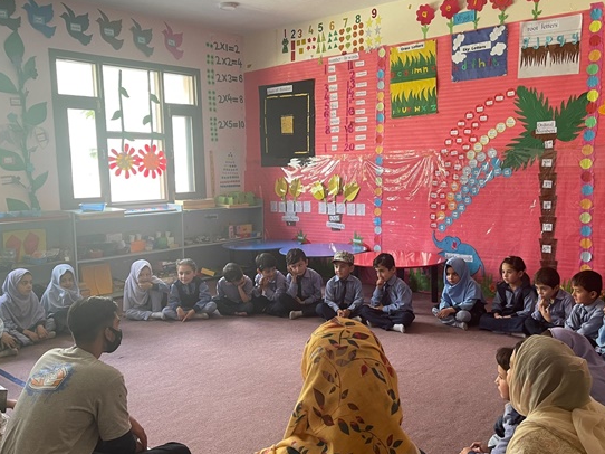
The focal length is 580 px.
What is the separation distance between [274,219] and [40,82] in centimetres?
310

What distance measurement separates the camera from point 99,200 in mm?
6274

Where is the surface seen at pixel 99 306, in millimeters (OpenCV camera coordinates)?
(-766, 302, 2202)

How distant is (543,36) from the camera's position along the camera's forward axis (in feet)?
16.7

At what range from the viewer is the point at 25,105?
560 centimetres

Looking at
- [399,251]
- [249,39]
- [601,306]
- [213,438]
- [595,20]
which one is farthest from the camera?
[249,39]

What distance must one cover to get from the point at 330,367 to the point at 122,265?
542 cm

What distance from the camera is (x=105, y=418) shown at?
2.10 meters

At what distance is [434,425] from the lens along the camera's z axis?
2.96 m

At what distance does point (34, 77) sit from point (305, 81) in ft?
9.64

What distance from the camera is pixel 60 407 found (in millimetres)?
2023

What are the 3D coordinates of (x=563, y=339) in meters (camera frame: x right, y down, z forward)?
(1.10, 0.47, 2.45)

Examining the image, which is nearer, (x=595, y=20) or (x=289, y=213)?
(x=595, y=20)

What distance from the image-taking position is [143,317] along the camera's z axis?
17.4 ft

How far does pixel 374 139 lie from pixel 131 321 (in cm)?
315

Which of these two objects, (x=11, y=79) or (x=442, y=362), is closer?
(x=442, y=362)

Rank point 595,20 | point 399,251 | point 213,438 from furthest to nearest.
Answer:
1. point 399,251
2. point 595,20
3. point 213,438

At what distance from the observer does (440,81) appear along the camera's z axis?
18.9 ft

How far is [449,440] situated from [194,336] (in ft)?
8.38

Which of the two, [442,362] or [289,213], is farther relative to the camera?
[289,213]

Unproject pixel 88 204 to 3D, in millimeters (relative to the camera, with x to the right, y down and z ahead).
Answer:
(-2220, -237, 6059)

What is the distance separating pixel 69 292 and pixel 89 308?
312cm

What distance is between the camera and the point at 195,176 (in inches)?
284
